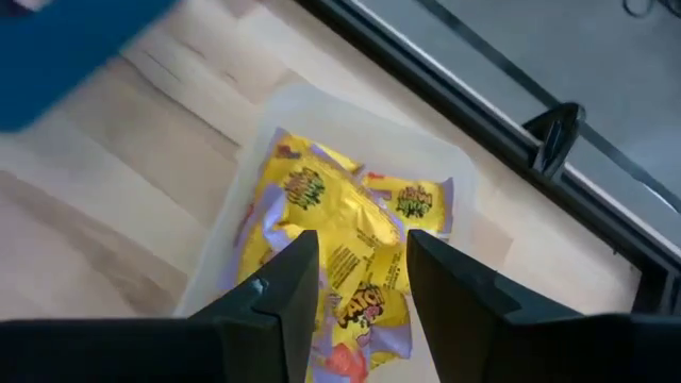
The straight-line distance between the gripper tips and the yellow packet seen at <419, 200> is twelve centimetres.
